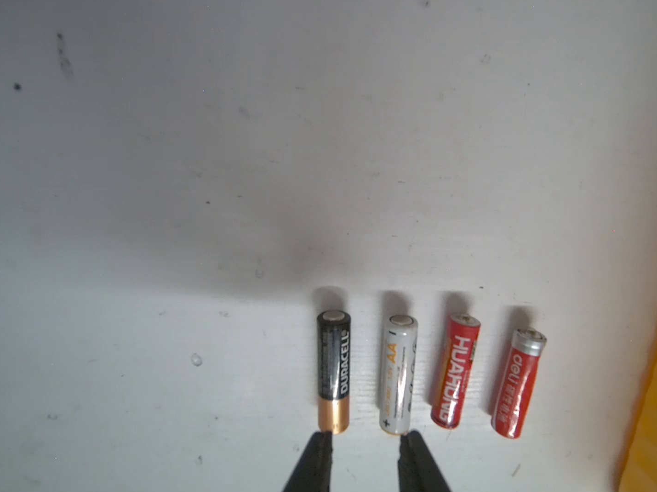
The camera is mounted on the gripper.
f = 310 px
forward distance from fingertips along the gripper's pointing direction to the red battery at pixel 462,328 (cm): 4
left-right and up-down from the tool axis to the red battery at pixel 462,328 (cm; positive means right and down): (4, -1)
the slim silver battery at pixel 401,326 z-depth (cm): 12
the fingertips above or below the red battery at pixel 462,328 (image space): below
